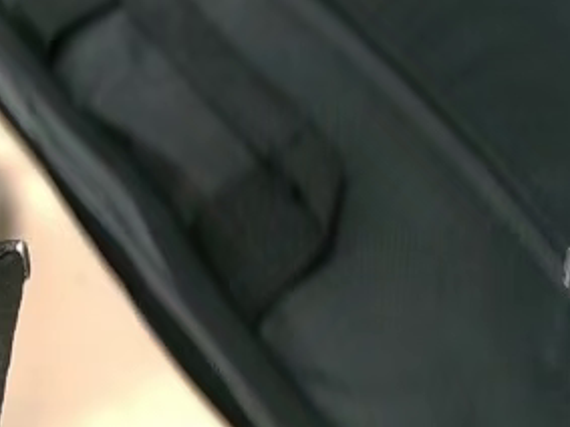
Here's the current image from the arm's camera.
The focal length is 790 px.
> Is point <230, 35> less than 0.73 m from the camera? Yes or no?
yes
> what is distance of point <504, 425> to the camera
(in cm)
approximately 24.7 cm
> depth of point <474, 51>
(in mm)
approximately 332 mm
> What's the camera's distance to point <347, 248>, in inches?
approximately 11.0 in
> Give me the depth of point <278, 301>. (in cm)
approximately 26.7 cm
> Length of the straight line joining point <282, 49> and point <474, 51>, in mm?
approximately 79 mm
